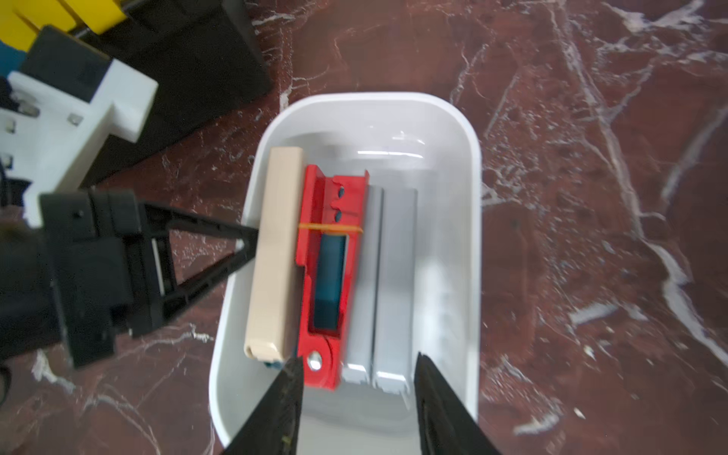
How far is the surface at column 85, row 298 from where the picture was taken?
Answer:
approx. 0.099 meters
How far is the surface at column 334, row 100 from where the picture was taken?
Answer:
approx. 0.201 meters
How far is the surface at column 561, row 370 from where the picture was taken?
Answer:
approx. 0.189 meters
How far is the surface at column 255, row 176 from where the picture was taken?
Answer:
approx. 0.197 meters
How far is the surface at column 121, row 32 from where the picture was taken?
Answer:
approx. 0.182 meters
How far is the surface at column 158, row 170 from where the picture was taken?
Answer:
approx. 0.306 meters
